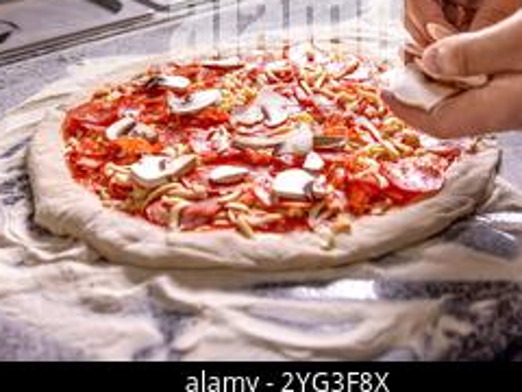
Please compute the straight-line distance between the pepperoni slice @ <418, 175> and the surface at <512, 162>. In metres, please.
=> 0.077 m
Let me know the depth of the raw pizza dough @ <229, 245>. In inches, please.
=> 25.8 in
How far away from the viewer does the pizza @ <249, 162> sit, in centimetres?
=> 74.6 cm
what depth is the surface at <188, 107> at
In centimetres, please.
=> 79.6 cm
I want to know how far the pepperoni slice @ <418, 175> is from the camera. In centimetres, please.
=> 72.4 cm
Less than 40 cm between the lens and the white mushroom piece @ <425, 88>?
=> no
